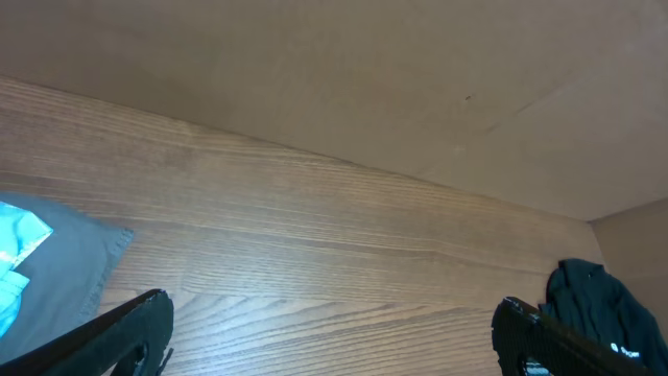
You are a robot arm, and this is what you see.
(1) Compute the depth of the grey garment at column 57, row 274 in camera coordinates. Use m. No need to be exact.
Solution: 0.32
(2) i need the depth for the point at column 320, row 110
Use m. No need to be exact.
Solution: 0.49
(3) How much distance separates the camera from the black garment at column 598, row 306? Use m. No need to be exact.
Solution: 0.80
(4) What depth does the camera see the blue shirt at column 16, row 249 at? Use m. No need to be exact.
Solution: 0.30
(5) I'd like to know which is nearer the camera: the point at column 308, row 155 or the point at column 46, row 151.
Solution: point at column 46, row 151
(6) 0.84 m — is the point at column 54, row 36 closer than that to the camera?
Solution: yes
